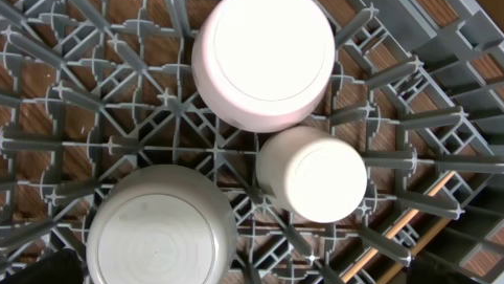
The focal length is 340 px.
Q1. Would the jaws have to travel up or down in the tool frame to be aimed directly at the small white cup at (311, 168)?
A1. down

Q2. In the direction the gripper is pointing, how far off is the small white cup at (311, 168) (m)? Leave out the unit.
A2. 0.124

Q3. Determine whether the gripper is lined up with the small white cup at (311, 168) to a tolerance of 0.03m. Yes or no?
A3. no

